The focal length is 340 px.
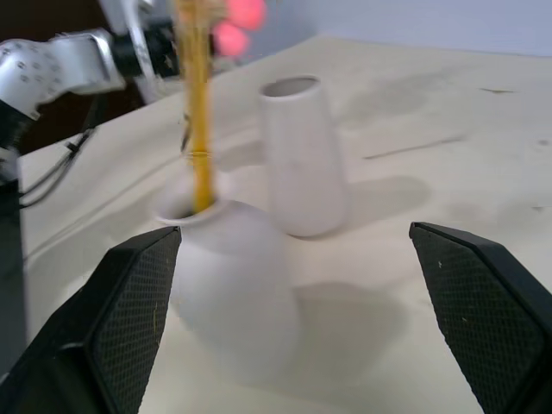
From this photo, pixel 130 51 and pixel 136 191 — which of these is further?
pixel 136 191

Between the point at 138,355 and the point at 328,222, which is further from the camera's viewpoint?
the point at 328,222

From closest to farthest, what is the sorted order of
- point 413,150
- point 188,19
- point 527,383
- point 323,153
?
point 527,383, point 188,19, point 323,153, point 413,150

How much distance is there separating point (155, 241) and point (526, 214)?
13.00 inches

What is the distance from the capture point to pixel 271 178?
305 millimetres

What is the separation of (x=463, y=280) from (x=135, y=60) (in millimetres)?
367

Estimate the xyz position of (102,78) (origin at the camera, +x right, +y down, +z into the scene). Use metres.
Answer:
(-0.174, -0.133, 0.351)

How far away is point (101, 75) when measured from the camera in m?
0.35

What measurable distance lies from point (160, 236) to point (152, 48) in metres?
0.32

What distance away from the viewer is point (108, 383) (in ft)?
0.19

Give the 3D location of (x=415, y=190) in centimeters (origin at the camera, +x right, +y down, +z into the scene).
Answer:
(15.0, -1.7, 34.9)

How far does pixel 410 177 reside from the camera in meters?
0.37

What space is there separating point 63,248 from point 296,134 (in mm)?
312

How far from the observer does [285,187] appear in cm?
29.8

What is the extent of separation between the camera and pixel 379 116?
491 millimetres

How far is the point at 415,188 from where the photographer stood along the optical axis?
0.35m

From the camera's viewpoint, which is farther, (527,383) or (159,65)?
(159,65)

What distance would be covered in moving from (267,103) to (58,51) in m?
0.23

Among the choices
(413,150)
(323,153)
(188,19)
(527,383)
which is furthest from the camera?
(413,150)

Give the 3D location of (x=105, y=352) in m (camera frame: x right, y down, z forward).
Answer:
(-0.028, 0.025, 0.058)

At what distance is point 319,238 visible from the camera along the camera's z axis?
32.4cm

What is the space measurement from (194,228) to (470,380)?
0.420 ft

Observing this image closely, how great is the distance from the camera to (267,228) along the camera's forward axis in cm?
19.4
